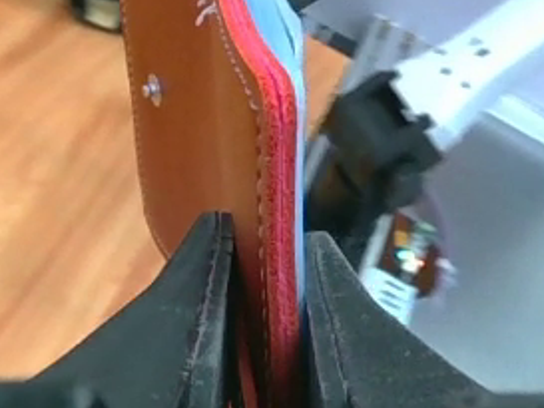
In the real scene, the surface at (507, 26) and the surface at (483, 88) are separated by 1.9in, point to point.
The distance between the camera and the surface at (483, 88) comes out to 24.3in.
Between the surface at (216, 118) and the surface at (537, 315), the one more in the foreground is the surface at (216, 118).
